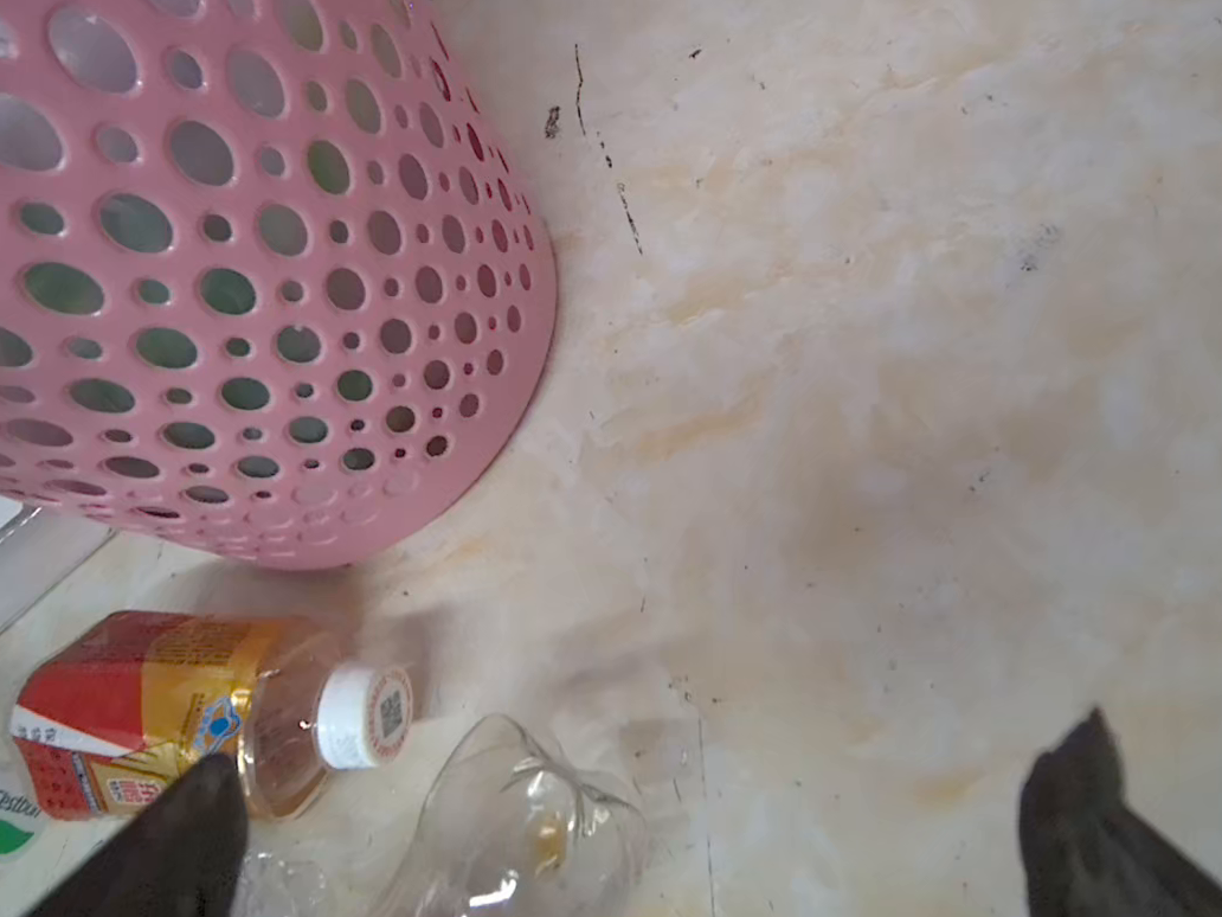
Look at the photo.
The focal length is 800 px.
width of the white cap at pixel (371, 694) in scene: 3.0 cm.
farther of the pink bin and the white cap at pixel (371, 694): The white cap.
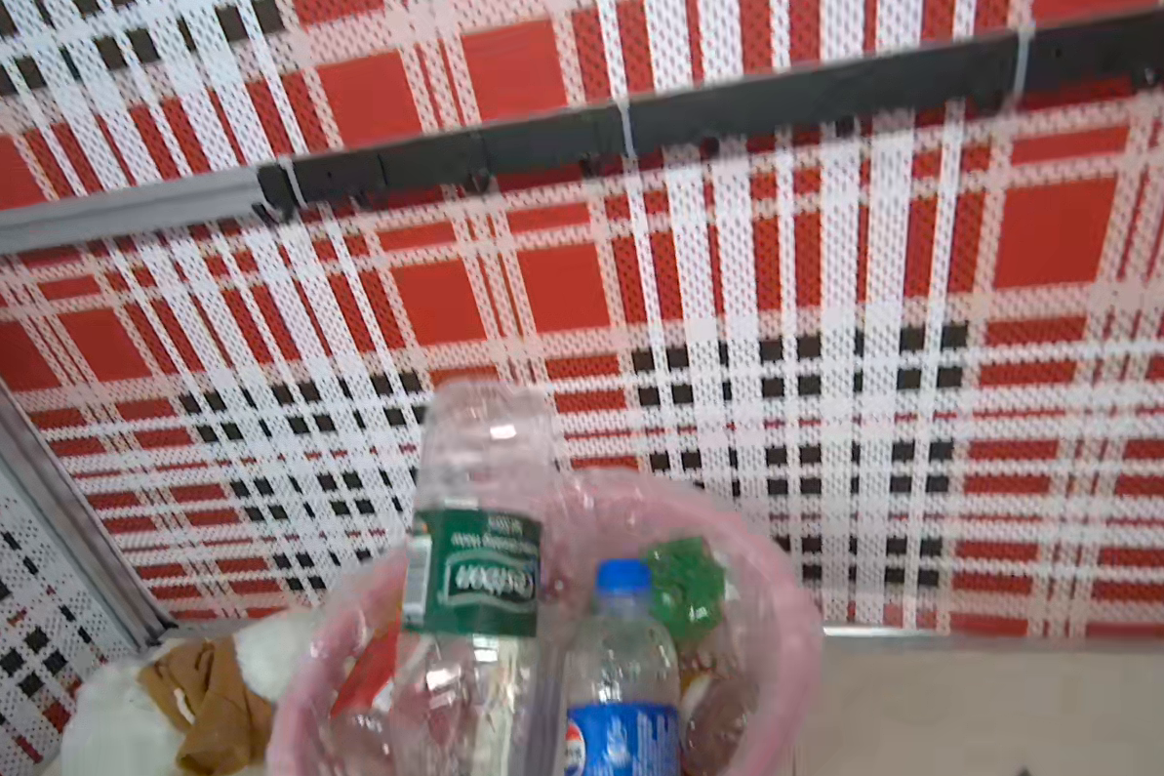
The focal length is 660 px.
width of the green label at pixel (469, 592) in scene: 6.0 cm.
